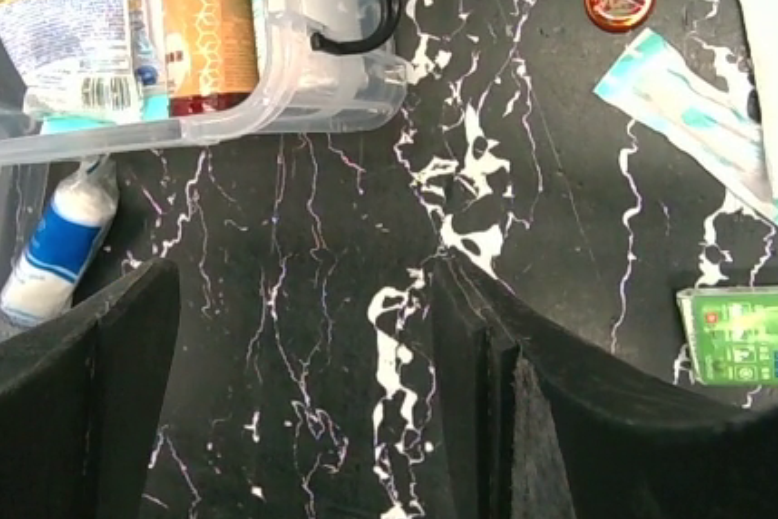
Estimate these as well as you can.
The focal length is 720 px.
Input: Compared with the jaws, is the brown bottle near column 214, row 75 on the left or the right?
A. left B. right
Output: A. left
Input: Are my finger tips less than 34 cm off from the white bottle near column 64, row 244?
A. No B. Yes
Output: B. Yes
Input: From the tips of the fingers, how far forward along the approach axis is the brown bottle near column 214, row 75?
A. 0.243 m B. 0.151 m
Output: B. 0.151 m
